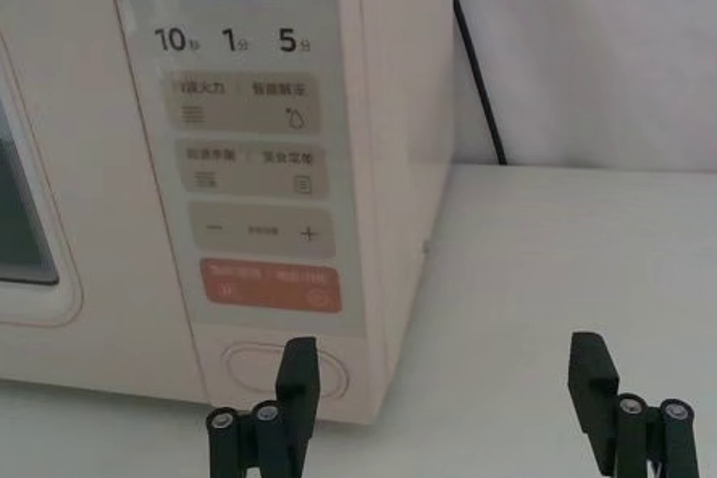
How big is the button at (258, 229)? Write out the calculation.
Physical size ≈ 5.6 cm
Edges: (193, 226), (332, 234)
Size in pixels = √((332 - 193)² + (234 - 226)²) = 139 px
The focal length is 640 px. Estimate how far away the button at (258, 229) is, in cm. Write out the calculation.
Distance from the camera = focal length × physical size / size in pixels = 640 × 5.6 / 139 = 25.8 cm
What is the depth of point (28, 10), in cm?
22.3
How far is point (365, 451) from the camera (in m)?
0.293
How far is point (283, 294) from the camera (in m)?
0.258
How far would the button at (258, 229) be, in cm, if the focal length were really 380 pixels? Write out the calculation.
Distance from the camera = focal length × physical size / size in pixels = 380 × 5.6 / 139 = 15.3 cm
